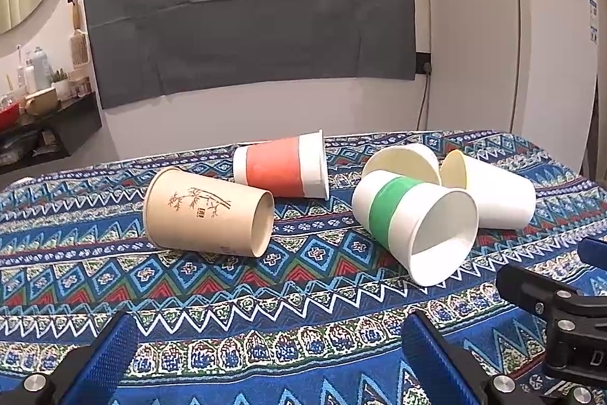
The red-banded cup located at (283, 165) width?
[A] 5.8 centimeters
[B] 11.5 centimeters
A
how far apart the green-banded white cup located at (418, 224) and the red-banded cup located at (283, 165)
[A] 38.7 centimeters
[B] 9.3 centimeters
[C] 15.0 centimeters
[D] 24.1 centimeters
C
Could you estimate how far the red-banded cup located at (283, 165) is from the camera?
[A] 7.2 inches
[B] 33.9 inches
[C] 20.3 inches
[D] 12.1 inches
D
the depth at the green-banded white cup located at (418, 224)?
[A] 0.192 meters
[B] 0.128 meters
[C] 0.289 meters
A
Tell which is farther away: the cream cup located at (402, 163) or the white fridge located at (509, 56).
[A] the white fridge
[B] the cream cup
A
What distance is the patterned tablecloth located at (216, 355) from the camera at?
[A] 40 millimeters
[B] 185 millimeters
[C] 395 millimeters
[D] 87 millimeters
B
